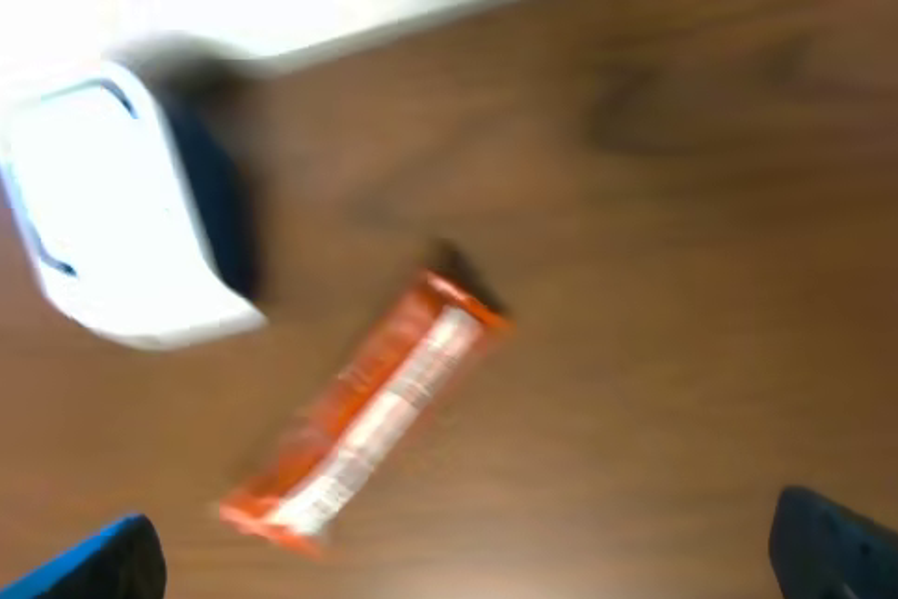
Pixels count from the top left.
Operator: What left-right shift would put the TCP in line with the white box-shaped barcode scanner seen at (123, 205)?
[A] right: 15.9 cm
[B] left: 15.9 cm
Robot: [B] left: 15.9 cm
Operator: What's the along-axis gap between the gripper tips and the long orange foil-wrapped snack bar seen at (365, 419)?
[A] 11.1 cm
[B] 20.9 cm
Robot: [B] 20.9 cm
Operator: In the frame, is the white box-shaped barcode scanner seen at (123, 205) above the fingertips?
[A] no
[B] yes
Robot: [B] yes
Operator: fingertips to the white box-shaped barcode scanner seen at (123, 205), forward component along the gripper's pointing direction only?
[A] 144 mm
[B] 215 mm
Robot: [B] 215 mm
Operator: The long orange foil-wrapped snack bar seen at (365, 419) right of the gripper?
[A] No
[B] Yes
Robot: [A] No
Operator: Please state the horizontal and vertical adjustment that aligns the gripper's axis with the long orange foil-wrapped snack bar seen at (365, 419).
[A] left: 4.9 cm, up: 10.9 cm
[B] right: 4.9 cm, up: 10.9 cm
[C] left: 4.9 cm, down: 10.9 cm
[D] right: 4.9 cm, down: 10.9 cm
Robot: [C] left: 4.9 cm, down: 10.9 cm
